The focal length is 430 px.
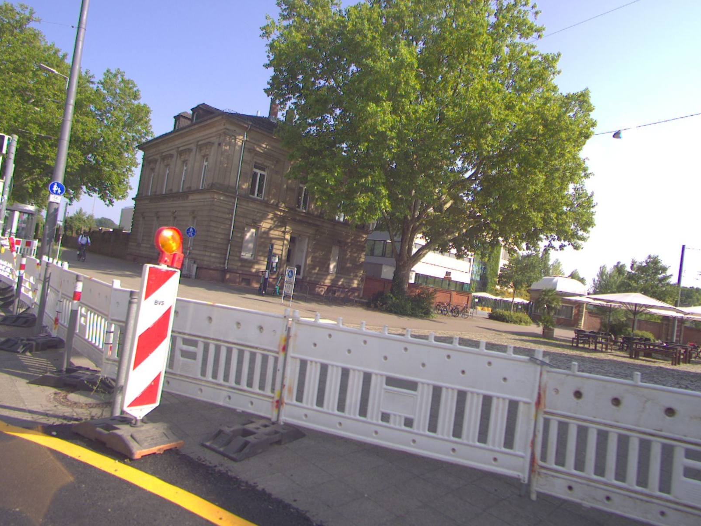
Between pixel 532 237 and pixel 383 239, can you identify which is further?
pixel 383 239

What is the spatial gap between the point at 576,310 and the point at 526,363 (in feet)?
123

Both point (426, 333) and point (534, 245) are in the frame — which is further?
point (534, 245)

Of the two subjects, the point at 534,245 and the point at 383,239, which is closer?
the point at 534,245

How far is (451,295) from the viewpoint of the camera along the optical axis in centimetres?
4120

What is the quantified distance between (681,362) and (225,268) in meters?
24.6

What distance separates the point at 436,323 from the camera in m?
24.6

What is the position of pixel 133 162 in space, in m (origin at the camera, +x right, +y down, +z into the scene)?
(-21.36, -9.54, 44.61)

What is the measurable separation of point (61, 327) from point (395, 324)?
51.5ft

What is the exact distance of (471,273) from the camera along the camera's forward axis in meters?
69.8

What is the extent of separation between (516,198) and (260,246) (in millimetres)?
16588

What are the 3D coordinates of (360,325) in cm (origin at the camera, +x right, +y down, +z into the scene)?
(43, 244, 1735)

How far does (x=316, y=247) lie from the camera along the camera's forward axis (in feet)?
105

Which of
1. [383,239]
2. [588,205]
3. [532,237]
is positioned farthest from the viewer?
[383,239]

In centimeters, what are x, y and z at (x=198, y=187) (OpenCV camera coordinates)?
(-1002, -477, 2949)

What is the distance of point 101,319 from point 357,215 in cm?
1624

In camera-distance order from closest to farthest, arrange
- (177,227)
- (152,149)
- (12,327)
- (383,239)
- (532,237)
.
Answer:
(12,327) < (532,237) < (177,227) < (152,149) < (383,239)

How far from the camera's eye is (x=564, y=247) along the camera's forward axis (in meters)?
25.0

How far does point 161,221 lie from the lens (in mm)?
33196

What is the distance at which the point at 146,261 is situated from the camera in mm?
34490

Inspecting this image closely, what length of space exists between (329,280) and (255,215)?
7.60m

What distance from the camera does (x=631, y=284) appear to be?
39351 millimetres

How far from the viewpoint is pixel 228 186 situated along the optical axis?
27449mm
